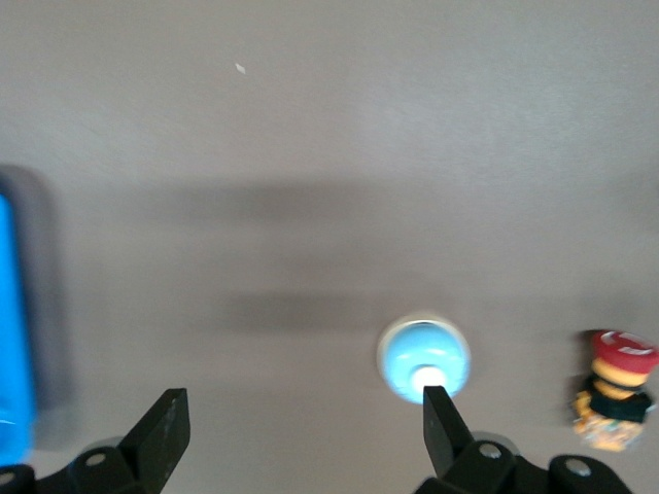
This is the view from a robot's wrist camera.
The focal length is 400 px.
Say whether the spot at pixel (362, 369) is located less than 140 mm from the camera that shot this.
no
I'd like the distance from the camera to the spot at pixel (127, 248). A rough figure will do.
319 mm
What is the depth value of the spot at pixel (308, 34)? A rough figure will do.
268 mm
